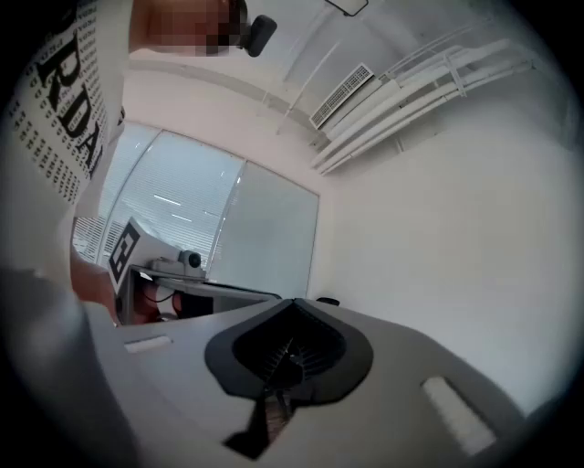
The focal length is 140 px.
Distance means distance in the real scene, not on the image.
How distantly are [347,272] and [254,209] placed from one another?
1398 mm

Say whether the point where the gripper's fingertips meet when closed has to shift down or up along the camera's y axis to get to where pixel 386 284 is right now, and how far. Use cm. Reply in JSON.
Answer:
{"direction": "down", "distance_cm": 49.2}

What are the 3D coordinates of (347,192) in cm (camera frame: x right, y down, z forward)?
(88.4, -62.0, 210.8)

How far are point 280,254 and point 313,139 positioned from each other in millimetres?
2093

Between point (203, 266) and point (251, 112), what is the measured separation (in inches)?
90.54

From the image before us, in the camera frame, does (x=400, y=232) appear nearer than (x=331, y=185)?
Yes

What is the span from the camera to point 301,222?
1.855 m

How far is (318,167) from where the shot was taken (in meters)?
2.131

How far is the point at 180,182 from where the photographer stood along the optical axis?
117.4 centimetres

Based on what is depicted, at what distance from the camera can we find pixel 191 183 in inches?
48.61

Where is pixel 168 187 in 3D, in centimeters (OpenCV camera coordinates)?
(-128.8, -44.2, 110.3)

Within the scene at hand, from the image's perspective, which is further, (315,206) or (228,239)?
(315,206)

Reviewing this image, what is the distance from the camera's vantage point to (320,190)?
2.161 m

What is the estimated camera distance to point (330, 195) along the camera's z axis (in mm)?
2267

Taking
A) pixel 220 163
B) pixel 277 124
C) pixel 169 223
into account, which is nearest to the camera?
pixel 169 223

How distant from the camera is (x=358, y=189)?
6.282 ft

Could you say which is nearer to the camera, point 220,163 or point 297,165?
point 220,163

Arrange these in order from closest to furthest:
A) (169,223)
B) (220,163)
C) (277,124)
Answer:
1. (169,223)
2. (220,163)
3. (277,124)

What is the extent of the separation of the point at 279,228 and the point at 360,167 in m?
1.623

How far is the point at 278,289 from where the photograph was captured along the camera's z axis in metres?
1.529

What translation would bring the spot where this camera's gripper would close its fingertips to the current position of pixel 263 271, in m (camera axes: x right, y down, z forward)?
(-0.321, 0.397, 1.371)

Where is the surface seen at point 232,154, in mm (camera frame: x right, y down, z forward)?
(-757, -957, 1512)

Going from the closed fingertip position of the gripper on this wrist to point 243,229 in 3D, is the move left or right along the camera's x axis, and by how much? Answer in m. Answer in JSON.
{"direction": "left", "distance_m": 0.533}

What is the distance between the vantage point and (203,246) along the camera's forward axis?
121.5 centimetres

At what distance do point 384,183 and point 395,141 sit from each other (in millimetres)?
652

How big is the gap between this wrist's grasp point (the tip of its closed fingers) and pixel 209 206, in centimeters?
151.3

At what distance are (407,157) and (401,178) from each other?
0.986 ft
